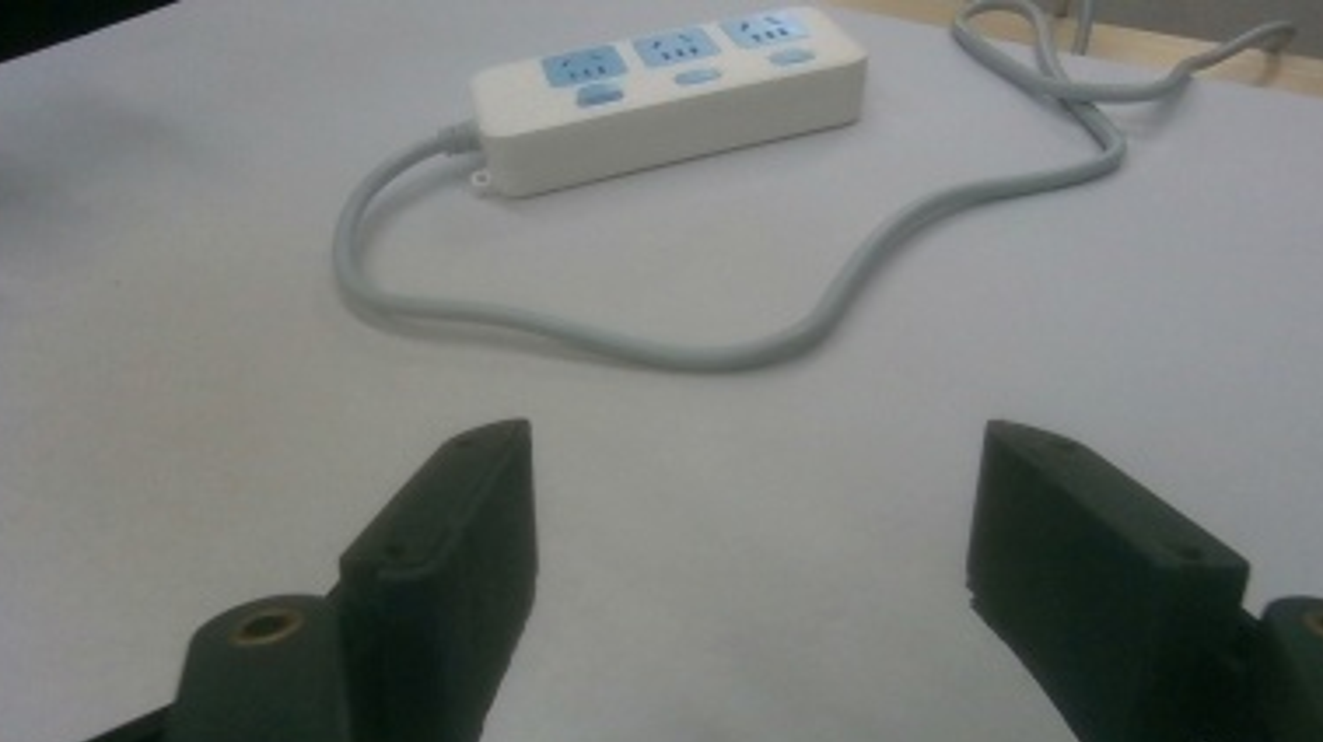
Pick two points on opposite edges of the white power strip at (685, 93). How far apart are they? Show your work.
Actual size ~ 16.4 cm
Opposite edges: (479, 137), (866, 56)
Size in pixels = sqrt((866 - 479)**2 + (137 - 56)**2) = 395 px
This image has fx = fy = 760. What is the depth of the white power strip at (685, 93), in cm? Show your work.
Distance from the camera = focal length * actual size / size in pixels = 760 * 16.4 / 395 = 31.6 cm
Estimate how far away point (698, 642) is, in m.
0.180
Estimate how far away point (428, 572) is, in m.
0.067
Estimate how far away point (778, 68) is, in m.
0.317
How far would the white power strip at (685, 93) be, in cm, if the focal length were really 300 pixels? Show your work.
Distance from the camera = focal length * actual size / size in pixels = 300 * 16.4 / 395 = 12.5 cm
